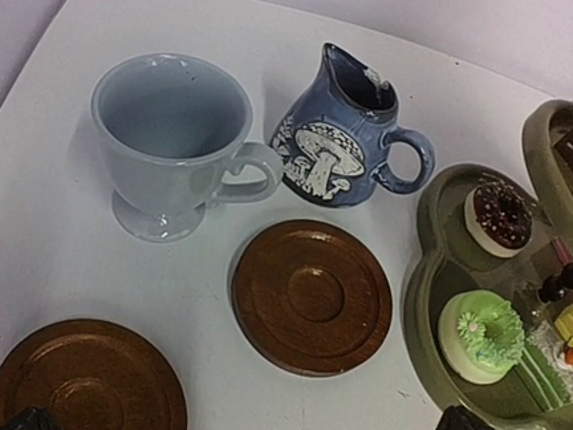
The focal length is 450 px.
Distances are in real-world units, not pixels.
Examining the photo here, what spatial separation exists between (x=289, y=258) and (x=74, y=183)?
0.521ft

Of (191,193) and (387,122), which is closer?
(191,193)

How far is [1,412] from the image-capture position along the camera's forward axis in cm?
19.0

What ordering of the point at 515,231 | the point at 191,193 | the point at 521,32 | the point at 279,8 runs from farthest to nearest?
the point at 521,32, the point at 279,8, the point at 515,231, the point at 191,193

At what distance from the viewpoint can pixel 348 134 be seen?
0.995 feet

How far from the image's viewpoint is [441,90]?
0.50 metres

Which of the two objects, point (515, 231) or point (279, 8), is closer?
point (515, 231)

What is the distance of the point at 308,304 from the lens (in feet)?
0.95

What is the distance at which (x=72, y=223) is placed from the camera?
10.85 inches

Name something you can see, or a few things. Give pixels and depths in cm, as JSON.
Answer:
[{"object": "green cake", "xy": [490, 331], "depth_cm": 29.8}, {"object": "blue-and-white pot", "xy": [334, 141], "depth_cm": 30.7}, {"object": "white mug", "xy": [175, 141], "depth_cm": 28.1}, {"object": "chocolate doughnut", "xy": [498, 214], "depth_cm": 35.5}]

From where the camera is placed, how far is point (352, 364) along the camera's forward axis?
27.1 cm

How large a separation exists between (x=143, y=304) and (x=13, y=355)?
0.279ft

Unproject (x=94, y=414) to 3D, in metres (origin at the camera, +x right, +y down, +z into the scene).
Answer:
(-0.101, 0.108, 0.211)

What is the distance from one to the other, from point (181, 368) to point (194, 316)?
3.4 centimetres

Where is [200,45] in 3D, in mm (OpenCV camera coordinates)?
(-82, -166, 416)

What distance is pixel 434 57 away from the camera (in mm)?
538

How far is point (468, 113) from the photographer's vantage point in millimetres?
487
